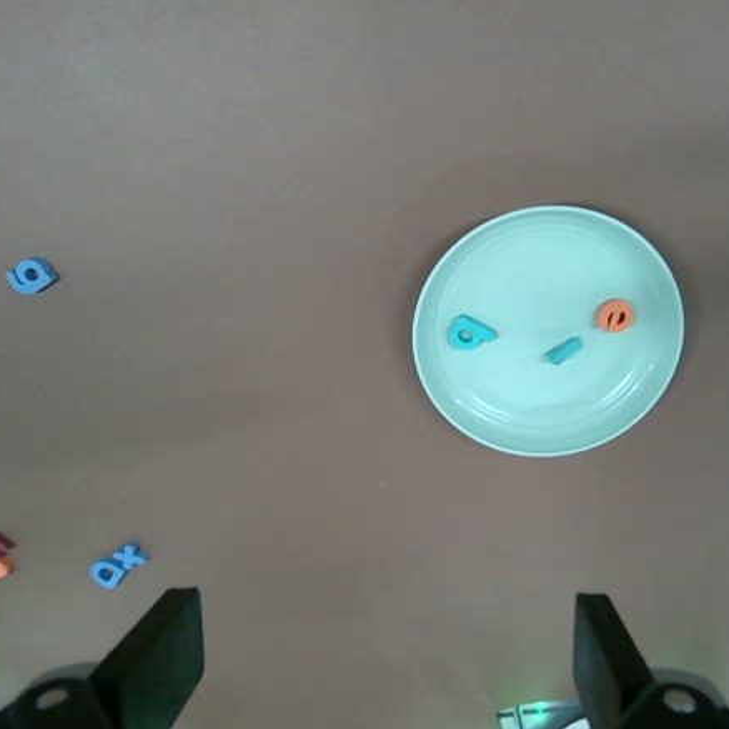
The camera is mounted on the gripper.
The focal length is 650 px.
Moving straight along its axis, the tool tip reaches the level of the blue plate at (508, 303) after 333 millimeters.
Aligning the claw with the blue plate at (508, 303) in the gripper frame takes 68 millimeters right and 74 millimeters up.
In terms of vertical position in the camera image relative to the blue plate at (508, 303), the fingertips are further down.
